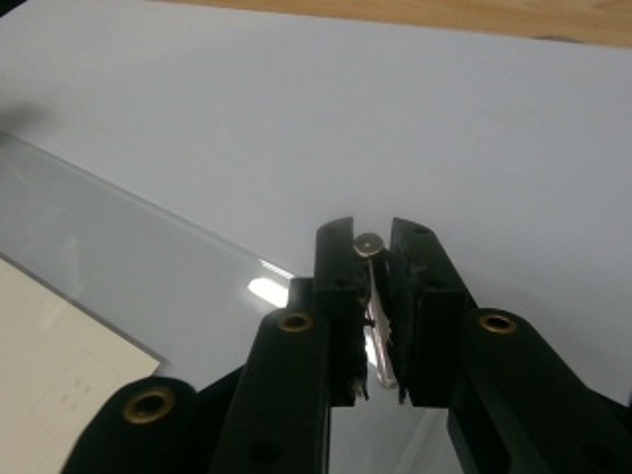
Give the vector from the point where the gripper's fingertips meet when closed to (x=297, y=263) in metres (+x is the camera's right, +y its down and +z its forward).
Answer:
(-0.020, 0.004, 0.061)

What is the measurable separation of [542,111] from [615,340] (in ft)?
0.35

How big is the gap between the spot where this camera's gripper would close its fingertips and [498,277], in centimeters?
6.2

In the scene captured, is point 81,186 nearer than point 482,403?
No

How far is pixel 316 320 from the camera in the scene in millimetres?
74

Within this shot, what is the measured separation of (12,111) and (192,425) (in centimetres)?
36.7

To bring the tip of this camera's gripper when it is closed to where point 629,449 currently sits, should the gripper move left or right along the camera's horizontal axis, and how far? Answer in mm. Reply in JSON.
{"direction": "right", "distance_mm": 23}

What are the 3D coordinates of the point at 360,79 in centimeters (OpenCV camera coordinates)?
(2.5, -8.7, 23.6)

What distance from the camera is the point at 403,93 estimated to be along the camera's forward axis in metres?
0.22

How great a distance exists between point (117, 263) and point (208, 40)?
193 mm

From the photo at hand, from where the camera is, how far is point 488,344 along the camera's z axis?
66mm

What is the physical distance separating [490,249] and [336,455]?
87 mm

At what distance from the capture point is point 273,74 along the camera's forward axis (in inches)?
10.37

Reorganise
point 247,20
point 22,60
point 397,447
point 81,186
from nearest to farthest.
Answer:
point 397,447
point 81,186
point 247,20
point 22,60

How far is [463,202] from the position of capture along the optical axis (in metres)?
0.17

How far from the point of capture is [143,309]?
7.13 inches

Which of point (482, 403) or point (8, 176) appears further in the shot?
point (8, 176)

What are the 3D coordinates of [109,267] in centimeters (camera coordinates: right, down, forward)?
(-9.5, 1.4, 20.1)

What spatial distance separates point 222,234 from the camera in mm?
194

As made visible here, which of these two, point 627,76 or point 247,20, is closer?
point 627,76

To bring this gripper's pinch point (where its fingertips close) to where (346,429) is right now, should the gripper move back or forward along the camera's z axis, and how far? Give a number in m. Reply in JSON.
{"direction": "forward", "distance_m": 0.020}

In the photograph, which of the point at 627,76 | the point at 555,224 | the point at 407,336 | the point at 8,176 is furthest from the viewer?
the point at 8,176

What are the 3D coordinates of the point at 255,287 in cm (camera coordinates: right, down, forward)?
(-2.4, 2.0, 17.2)

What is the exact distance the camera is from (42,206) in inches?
9.67

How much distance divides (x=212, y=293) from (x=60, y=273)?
86 millimetres

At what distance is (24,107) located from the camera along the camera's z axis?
1.083ft

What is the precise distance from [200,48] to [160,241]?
17.5 centimetres
